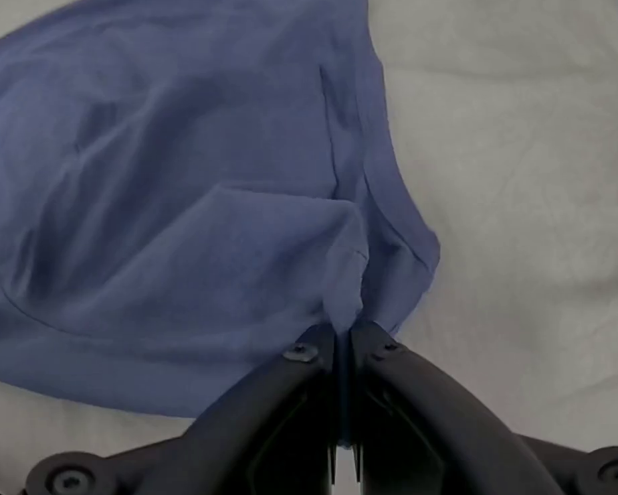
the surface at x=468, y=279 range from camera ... 17.8 cm
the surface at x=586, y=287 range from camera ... 16.0 cm
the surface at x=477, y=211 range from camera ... 18.9 cm
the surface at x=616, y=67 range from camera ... 20.3 cm
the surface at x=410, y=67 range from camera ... 23.5 cm
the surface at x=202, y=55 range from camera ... 25.6 cm
